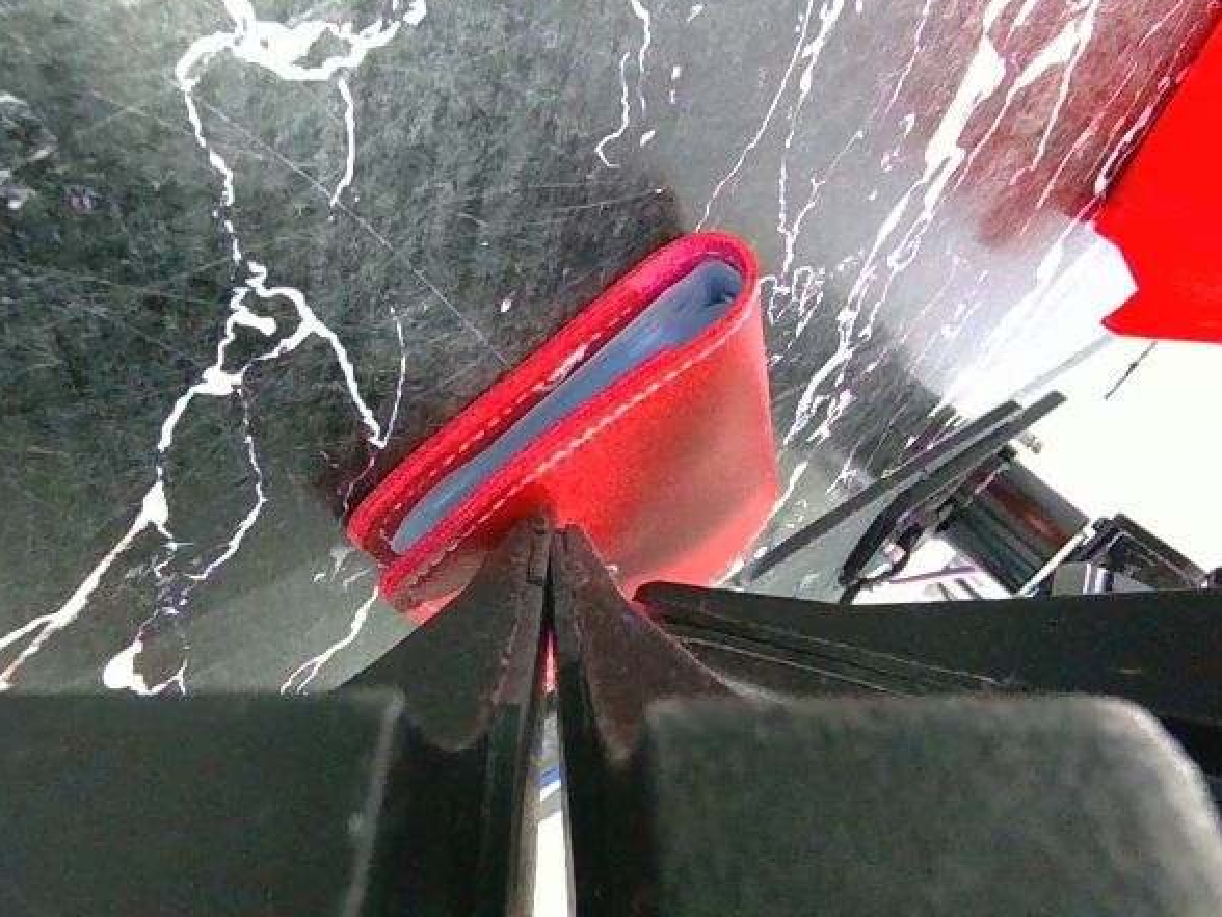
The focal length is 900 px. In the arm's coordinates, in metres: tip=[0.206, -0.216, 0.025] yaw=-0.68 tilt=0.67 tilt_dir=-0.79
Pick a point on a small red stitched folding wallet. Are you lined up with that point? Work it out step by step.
Small red stitched folding wallet: pixel (616, 439)
Where the gripper would land if lowered straight down: (494, 476)
Error right in the image ≈ 0.014 m
Error up in the image ≈ 0.016 m
Image right, in the arm's axes = (cos(yaw), sin(yaw)) = (cos(-0.68), sin(-0.68)) = (0.778, -0.629)
Image up, in the arm's axes = (-sin(yaw), cos(yaw)) = (0.629, 0.778)
Move = error right · image right + error up · image up = 0.014 · (0.778, -0.629) + 0.016 · (0.629, 0.778) = (0.021, 0.004) m
Goal = tip + move = (0.206, -0.216) + (0.021, 0.004) = (0.227, -0.212) m
Length of the move = √(0.021² + 0.004²) = 0.021 m
Lined up (within 0.02 m)? 0.021 ≥ 0.02, so no
